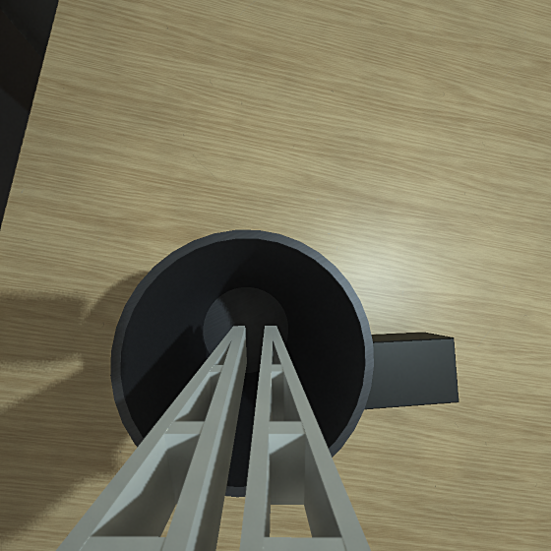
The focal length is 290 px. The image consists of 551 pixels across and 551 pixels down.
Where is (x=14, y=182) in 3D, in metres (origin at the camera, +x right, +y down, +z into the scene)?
(-0.164, -0.058, 0.184)

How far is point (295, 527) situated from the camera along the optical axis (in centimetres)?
18.6

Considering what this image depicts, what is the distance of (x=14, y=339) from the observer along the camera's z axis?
0.18 metres

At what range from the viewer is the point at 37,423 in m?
0.17

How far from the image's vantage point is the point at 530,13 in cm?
23.6

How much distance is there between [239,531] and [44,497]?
11.7 centimetres

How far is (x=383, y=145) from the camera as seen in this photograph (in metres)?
0.21

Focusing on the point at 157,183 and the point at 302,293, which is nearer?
the point at 302,293

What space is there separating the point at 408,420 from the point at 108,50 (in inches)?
12.63

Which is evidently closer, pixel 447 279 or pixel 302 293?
pixel 302 293

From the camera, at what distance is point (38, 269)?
0.597ft

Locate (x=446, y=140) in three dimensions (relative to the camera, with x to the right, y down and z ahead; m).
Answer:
(0.127, -0.101, 0.219)

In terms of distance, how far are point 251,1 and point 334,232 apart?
0.18 metres

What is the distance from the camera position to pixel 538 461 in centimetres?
20.6

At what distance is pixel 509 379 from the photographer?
0.21m

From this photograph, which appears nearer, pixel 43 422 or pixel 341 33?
pixel 43 422

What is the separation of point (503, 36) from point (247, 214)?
0.25 m
